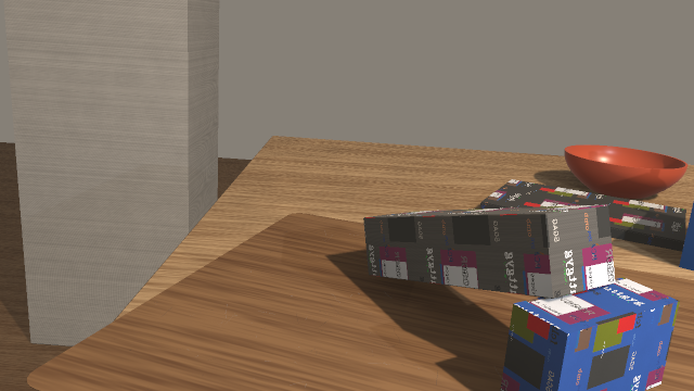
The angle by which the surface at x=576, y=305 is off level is 0°.
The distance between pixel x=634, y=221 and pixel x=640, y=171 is 0.107 metres.
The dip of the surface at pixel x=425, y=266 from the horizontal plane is 90°.
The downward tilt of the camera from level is 15°.
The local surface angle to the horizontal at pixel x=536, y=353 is 90°.
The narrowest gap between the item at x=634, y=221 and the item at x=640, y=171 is 0.021 metres.
